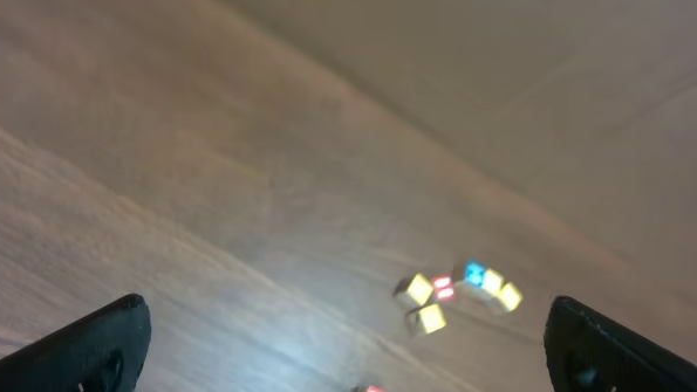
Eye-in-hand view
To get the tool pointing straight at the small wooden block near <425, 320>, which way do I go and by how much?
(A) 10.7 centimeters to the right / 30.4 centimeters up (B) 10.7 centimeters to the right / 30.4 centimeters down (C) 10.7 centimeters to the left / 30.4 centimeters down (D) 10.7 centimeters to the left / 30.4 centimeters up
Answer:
(B)
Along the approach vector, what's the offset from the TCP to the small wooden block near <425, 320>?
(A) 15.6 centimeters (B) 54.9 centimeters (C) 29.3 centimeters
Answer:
(C)
